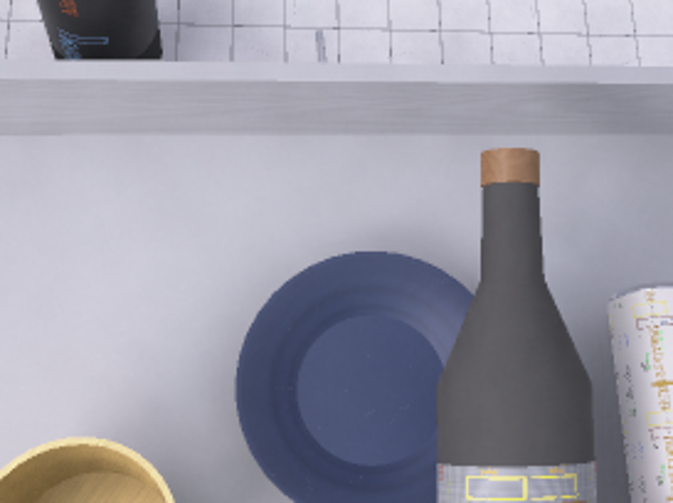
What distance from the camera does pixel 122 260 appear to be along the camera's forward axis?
26.36 inches

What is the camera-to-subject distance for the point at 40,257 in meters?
0.667

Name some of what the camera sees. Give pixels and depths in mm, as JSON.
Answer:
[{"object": "can", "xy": [671, 413], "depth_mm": 610}, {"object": "bottle", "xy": [516, 482], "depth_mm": 544}]

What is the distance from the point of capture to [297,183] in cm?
69.0

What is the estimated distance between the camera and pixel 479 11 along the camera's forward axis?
737 mm

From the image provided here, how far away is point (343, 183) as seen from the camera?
2.270 ft

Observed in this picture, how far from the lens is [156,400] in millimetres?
648
